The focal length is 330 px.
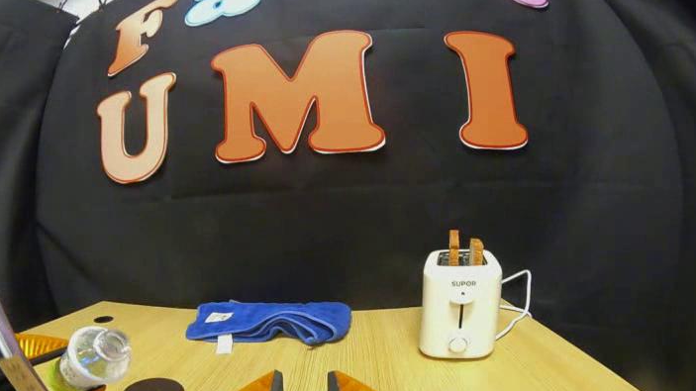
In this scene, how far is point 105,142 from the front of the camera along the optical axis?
2.394 ft

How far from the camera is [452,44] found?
59.6 cm

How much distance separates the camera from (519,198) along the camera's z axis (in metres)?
0.588

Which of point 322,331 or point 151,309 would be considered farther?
point 151,309

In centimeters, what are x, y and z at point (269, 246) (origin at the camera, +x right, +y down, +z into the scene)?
(-17.5, 13.0, 68.3)

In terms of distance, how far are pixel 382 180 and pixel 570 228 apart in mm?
436

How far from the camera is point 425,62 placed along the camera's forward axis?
61.4 centimetres

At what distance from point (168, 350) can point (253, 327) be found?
0.606 ft

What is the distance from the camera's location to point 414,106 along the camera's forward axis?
2.040ft

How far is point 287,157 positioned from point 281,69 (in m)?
0.246

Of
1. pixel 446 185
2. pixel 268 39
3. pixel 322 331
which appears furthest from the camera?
pixel 268 39

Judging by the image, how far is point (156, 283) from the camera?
0.699 m

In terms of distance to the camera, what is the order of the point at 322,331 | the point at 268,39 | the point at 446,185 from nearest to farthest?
the point at 322,331 → the point at 446,185 → the point at 268,39

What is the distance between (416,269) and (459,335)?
0.252 m

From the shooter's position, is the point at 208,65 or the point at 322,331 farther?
the point at 208,65

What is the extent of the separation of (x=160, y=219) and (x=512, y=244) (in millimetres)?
834

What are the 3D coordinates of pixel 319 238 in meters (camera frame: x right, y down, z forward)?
(-0.061, 0.103, 0.670)

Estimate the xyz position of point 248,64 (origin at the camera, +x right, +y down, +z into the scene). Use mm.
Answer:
(-226, -372, 687)

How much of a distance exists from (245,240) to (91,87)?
34.65 inches

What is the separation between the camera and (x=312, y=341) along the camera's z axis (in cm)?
50.4

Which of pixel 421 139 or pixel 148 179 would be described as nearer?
pixel 421 139

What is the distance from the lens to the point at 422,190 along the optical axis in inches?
24.92

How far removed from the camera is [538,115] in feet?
1.847
